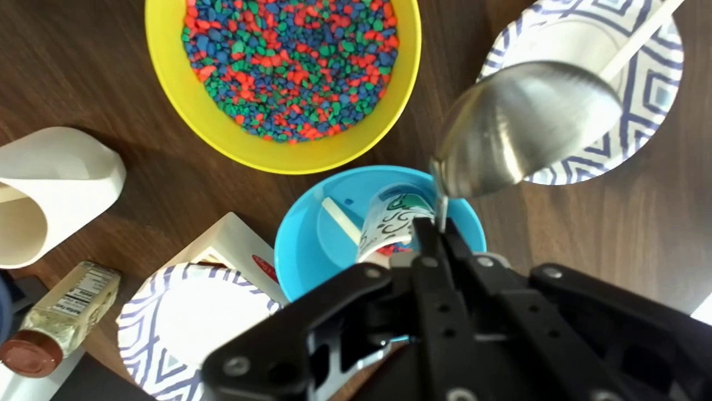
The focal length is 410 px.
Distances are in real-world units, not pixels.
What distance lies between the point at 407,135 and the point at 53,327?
346 millimetres

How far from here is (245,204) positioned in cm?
39.0

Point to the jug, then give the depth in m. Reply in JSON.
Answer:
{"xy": [78, 201], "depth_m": 0.291}

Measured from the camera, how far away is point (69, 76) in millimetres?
336

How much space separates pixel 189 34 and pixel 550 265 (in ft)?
0.892

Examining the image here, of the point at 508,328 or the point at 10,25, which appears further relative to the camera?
the point at 10,25

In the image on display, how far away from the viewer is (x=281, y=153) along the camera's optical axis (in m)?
0.311

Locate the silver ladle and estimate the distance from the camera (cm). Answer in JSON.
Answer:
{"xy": [525, 125], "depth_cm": 12.7}

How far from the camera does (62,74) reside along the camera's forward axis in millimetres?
336

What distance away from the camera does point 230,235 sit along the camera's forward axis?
0.368 m

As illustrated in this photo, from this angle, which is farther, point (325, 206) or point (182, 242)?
point (182, 242)

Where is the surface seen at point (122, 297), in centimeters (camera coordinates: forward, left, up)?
(44.2, 25.6, -10.3)

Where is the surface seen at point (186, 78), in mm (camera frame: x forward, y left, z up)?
(287, 121, 87)

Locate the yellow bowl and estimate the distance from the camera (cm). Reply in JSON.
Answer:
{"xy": [289, 159], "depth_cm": 30.9}

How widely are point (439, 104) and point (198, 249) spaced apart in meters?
0.243

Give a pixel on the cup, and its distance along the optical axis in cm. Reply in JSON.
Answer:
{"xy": [392, 222], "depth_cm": 29.1}

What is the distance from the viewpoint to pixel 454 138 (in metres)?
0.137

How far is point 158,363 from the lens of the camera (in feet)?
1.208

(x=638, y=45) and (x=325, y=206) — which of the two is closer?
(x=638, y=45)

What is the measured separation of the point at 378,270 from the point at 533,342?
47mm

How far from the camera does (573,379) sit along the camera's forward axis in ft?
0.240
